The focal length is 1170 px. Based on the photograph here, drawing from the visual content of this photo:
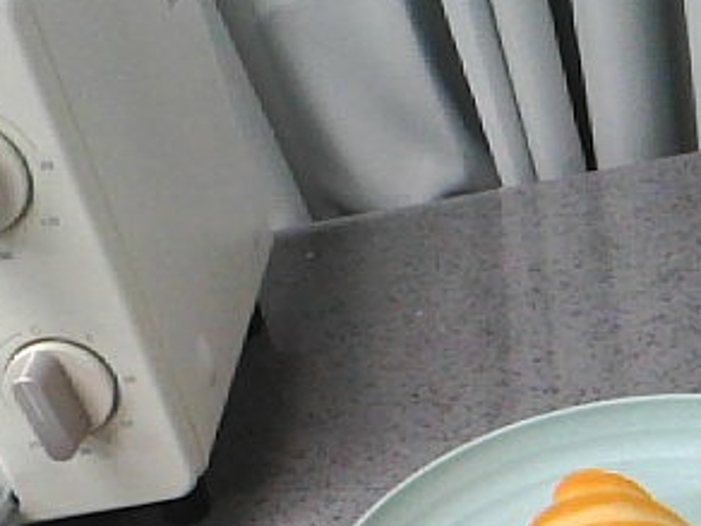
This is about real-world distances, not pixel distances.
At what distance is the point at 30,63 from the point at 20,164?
0.096 feet

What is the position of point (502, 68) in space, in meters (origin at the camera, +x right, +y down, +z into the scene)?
(0.081, -0.103, 0.632)

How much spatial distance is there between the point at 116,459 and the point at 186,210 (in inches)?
3.93

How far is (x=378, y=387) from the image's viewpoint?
497mm

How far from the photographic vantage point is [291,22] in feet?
2.175

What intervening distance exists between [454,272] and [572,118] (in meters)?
0.130

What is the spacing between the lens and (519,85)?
2.069ft

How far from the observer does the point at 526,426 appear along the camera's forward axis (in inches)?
15.62

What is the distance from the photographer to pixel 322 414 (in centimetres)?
48.7

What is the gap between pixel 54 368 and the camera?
0.381 m

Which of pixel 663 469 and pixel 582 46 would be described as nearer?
pixel 663 469

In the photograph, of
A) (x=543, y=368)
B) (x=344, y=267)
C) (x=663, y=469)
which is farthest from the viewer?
(x=344, y=267)

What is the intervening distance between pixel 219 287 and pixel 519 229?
0.194 meters

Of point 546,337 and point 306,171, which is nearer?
point 546,337

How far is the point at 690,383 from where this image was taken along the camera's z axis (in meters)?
0.441

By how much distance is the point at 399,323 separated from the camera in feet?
1.783

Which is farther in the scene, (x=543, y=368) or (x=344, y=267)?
(x=344, y=267)

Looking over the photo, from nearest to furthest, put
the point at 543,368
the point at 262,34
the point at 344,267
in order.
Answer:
1. the point at 543,368
2. the point at 344,267
3. the point at 262,34

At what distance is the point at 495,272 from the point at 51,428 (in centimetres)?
25.5

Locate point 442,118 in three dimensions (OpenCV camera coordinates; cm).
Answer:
(5.2, -8.0, 66.3)

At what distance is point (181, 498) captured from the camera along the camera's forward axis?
425 millimetres

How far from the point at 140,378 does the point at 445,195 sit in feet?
1.088

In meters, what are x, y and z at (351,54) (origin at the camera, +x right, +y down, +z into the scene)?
(0.001, -0.114, 0.661)
